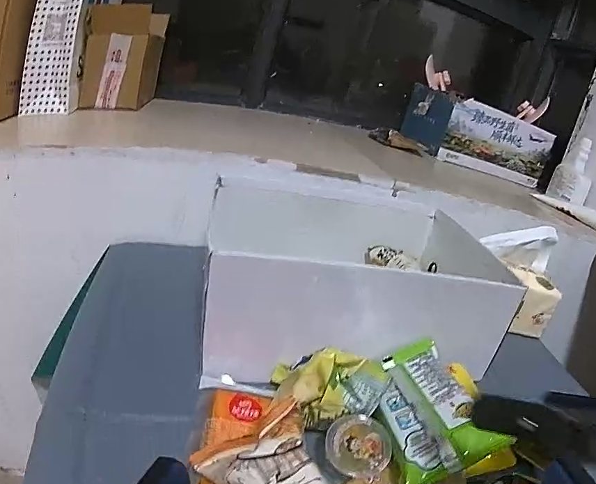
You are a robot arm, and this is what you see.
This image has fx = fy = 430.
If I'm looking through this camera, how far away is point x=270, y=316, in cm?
32.3 centimeters from the camera.
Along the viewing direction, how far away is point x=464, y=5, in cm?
Estimated at 96.7 centimeters.
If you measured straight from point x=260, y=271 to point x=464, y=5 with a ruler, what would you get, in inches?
It comes to 41.0 inches.
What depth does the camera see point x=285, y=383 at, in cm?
Maybe 29.1 centimeters.
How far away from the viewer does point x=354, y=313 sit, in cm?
The camera is 33.5 centimeters from point x=354, y=313.
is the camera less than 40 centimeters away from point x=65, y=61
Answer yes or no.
No
